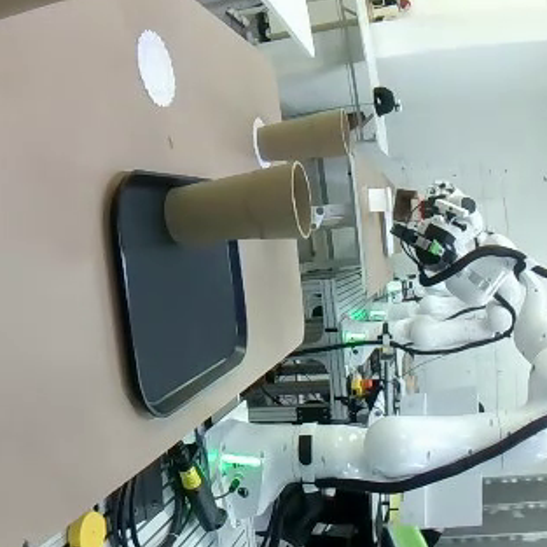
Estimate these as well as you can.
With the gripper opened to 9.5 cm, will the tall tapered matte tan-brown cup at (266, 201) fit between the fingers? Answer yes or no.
Yes

